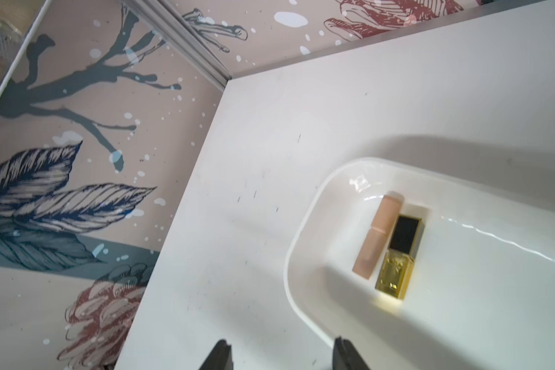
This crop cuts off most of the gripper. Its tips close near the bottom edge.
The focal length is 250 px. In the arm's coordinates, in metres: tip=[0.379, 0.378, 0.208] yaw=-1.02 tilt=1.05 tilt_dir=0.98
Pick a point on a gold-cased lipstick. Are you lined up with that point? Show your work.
Gold-cased lipstick: pixel (398, 260)
Going straight down, the gripper lands at: (400, 345)
Error right in the image ≈ 0.017 m
Error up in the image ≈ 0.069 m
Image right, in the arm's axes = (cos(yaw), sin(yaw)) = (cos(-1.02), sin(-1.02)) = (0.523, -0.852)
Image up, in the arm's axes = (-sin(yaw), cos(yaw)) = (0.852, 0.523)
Move = error right × image right + error up × image up = 0.017 × (0.523, -0.852) + 0.069 × (0.852, 0.523) = (0.068, 0.022) m
Target = tip + move = (0.379, 0.378) + (0.068, 0.022) = (0.447, 0.400) m
Distance to move = √(0.068² + 0.022²) = 0.071 m
Lined up (within 0.02 m)? 0.071 ≥ 0.02, so no
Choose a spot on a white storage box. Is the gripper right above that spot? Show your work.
White storage box: pixel (338, 228)
Going straight down, the gripper lands at: (400, 345)
Error right in the image ≈ -0.047 m
Error up in the image ≈ 0.120 m
Image right, in the arm's axes = (cos(yaw), sin(yaw)) = (cos(-1.02), sin(-1.02)) = (0.523, -0.852)
Image up, in the arm's axes = (-sin(yaw), cos(yaw)) = (0.852, 0.523)
Move = error right × image right + error up × image up = -0.047 × (0.523, -0.852) + 0.120 × (0.852, 0.523) = (0.078, 0.103) m
Target = tip + move = (0.379, 0.378) + (0.078, 0.103) = (0.457, 0.481) m
Distance to move = √(0.078² + 0.103²) = 0.129 m
Lined up (within 0.02 m)? 0.129 ≥ 0.02, so no
